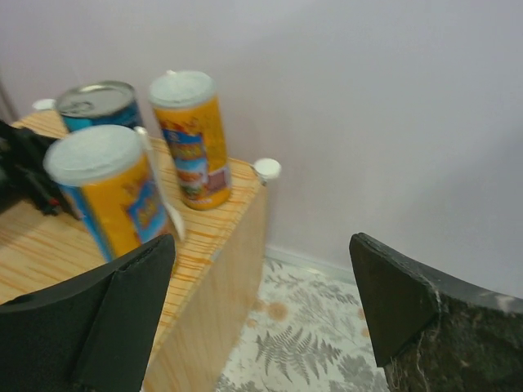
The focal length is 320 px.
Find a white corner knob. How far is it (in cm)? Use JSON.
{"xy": [267, 167], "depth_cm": 43.4}
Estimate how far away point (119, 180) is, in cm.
22.6
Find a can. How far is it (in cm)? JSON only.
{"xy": [182, 97], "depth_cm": 28.9}
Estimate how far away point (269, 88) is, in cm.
49.3
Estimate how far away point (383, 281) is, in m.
0.108
